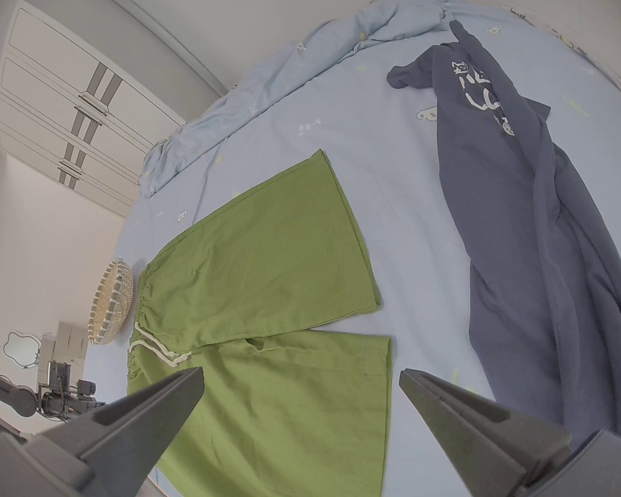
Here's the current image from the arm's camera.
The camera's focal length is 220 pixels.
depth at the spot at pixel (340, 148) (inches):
13
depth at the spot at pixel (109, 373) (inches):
17
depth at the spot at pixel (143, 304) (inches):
15
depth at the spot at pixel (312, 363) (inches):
8
